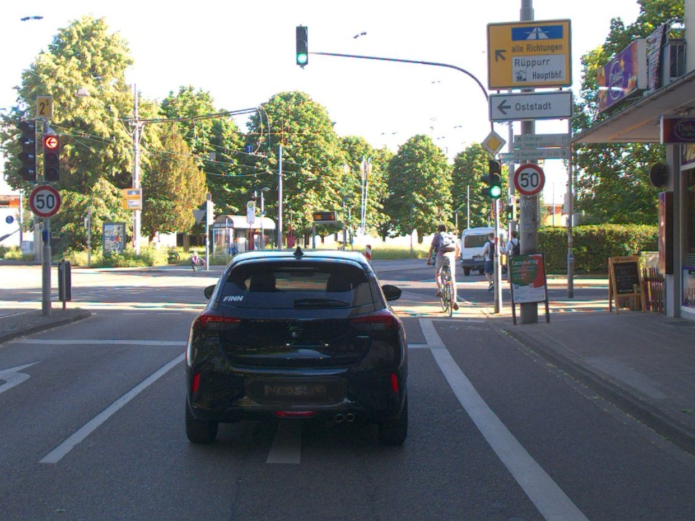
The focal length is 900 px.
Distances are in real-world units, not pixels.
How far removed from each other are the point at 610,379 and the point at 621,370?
1.67 ft

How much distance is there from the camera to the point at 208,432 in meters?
6.71

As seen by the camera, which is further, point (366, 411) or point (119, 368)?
point (119, 368)

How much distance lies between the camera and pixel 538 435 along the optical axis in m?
7.32

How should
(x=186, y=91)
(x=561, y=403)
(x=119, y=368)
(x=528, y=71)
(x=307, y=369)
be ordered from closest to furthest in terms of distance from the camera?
(x=307, y=369) < (x=561, y=403) < (x=119, y=368) < (x=528, y=71) < (x=186, y=91)

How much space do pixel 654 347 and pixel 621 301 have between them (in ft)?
22.4

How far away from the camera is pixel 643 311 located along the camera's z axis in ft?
59.1

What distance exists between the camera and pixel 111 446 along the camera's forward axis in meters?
6.74

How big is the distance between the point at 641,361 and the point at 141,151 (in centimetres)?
5265

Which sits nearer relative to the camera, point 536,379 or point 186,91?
point 536,379

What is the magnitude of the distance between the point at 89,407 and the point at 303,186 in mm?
67486

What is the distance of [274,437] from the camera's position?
6.34 m

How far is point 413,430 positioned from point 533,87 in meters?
11.5

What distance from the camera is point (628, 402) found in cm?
861

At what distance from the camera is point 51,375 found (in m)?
10.3

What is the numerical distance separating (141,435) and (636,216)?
34698 millimetres

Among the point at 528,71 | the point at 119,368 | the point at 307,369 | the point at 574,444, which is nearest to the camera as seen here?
the point at 307,369

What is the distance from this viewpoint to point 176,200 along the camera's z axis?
2450 inches

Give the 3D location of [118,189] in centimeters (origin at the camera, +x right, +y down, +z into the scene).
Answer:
(-1528, -448, 6003)

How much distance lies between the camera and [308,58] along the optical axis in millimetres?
19899

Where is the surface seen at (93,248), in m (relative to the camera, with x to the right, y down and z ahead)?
(-17.12, -0.79, 60.59)

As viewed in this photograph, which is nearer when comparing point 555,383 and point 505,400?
point 505,400

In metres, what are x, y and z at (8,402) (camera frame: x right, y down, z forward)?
(-3.17, 1.26, 8.42)
